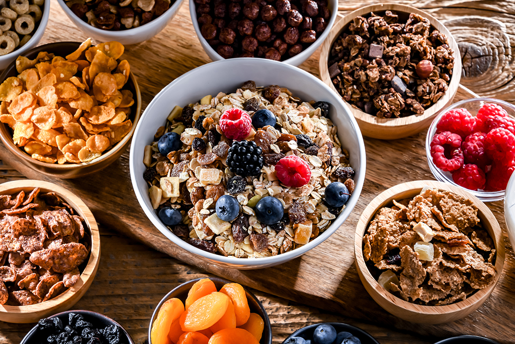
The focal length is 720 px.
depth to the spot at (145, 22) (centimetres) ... 51.8
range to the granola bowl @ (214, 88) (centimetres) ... 50.5
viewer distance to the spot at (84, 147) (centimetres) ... 48.3
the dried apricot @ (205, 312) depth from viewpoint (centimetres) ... 45.1
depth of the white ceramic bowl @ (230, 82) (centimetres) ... 50.5
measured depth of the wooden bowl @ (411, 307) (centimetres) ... 45.4
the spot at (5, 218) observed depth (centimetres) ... 48.5
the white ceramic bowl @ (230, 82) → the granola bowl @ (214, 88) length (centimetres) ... 1.2
